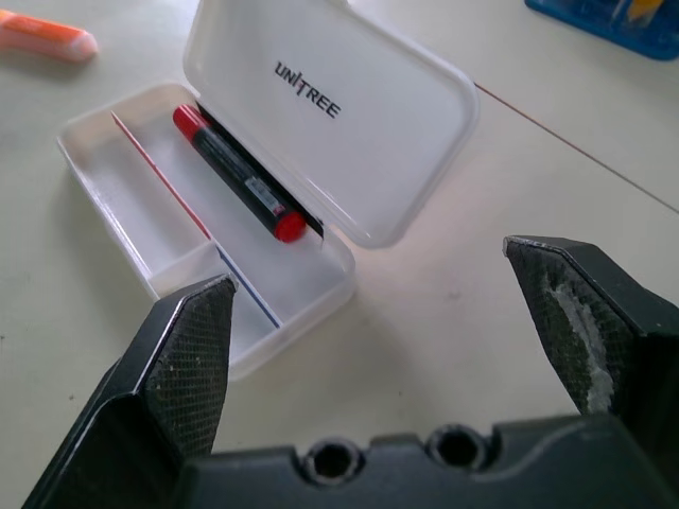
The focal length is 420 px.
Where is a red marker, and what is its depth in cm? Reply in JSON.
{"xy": [272, 209], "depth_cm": 21.5}
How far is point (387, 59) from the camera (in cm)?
19.3
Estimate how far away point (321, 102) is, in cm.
21.6
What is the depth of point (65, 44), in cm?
30.2
